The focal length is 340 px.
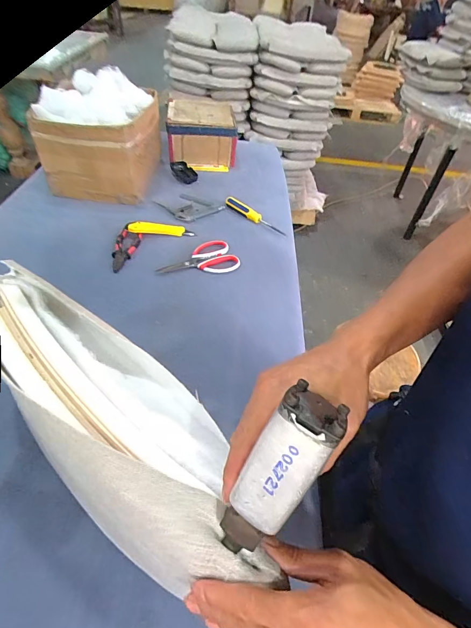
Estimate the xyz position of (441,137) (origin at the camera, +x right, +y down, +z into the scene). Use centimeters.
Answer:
(108.6, -93.3, 180.0)

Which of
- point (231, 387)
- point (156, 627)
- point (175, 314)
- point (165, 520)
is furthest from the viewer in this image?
point (175, 314)

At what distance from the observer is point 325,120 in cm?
183.6

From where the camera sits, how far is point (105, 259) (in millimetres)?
754

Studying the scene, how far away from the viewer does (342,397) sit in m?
0.25

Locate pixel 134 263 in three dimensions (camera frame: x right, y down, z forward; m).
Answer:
(-0.222, -0.111, 0.746)

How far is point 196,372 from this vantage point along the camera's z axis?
1.863 ft

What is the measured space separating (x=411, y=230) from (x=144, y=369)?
89.48 inches

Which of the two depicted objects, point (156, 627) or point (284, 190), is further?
point (284, 190)

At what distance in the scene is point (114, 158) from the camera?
824 mm

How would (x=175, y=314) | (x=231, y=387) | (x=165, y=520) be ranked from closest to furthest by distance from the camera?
(x=165, y=520) → (x=231, y=387) → (x=175, y=314)

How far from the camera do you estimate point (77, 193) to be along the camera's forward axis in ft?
3.01

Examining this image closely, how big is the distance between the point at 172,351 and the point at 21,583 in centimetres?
33.7

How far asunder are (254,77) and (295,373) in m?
1.94

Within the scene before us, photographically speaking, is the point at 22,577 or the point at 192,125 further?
the point at 192,125

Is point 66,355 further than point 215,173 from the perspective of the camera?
No

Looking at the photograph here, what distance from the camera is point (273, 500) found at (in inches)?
8.43

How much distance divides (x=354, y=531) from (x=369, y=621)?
169 mm

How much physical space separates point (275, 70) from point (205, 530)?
78.67 inches

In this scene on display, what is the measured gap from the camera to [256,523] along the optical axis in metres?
0.22

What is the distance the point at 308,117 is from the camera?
1833 millimetres

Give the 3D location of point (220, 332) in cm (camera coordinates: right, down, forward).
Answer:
(-2.9, 3.4, 64.6)

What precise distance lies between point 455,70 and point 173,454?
229.4cm
